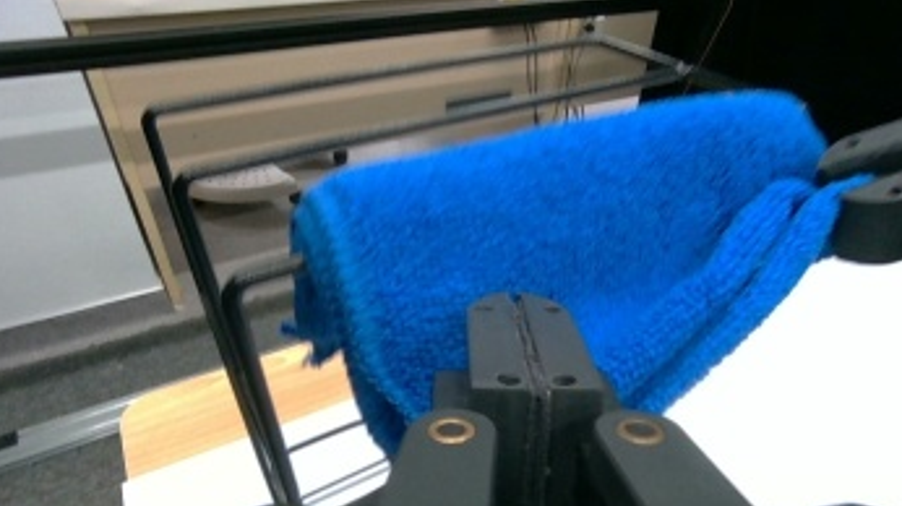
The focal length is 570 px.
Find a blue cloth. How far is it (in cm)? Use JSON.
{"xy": [647, 215], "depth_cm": 15.2}
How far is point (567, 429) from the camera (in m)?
0.080
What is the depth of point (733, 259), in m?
0.139
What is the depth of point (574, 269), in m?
0.142
